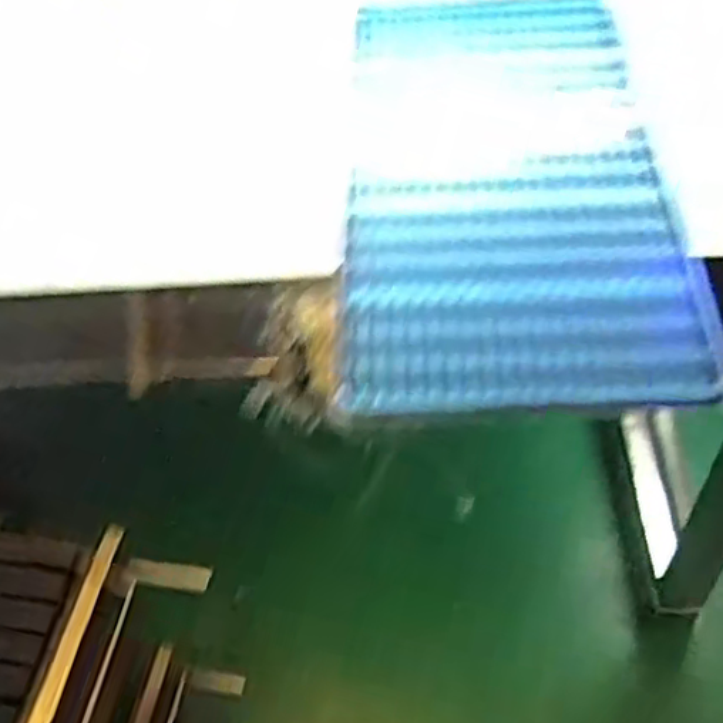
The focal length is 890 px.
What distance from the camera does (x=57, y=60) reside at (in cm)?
100.4

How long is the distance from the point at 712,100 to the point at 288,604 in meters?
0.947

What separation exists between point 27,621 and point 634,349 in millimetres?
559

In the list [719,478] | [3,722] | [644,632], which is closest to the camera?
[3,722]

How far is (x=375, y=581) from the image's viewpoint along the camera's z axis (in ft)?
4.412

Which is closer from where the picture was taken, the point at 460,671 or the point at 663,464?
the point at 663,464

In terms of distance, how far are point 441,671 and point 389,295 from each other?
879mm

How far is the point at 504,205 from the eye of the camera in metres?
0.680

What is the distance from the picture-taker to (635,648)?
1.301m

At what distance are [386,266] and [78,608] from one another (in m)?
0.425

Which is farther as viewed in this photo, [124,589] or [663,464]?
[663,464]

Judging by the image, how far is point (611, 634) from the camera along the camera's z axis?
4.293 feet

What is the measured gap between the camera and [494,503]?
131.5 cm

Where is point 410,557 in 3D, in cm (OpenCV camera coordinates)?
(7.4, 29.3, 134.2)

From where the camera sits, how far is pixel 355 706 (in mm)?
1334

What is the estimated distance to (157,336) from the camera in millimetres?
755

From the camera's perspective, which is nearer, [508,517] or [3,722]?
[3,722]

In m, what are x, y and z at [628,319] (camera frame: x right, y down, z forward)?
(0.184, -0.029, 0.607)

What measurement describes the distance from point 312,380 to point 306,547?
732mm

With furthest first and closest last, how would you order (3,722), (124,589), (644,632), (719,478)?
1. (644,632)
2. (719,478)
3. (124,589)
4. (3,722)

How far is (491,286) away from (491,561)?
78.6 centimetres

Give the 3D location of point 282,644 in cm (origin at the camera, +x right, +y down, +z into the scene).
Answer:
(-11.6, 41.6, 133.2)

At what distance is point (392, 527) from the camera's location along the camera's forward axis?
1.345m
